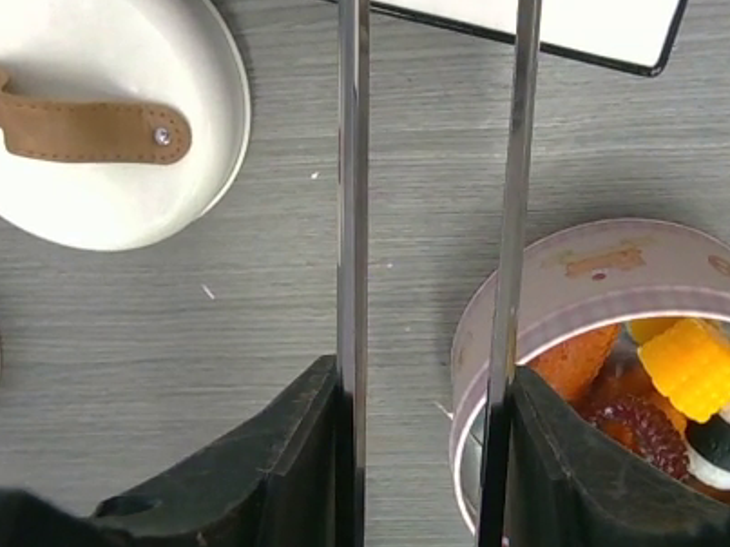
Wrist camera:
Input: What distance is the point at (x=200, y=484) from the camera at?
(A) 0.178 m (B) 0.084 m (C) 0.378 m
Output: B
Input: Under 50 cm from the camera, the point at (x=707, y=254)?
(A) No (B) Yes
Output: B
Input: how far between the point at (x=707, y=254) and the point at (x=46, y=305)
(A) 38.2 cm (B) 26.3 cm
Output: B
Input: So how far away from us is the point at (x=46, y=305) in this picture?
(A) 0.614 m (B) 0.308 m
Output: B
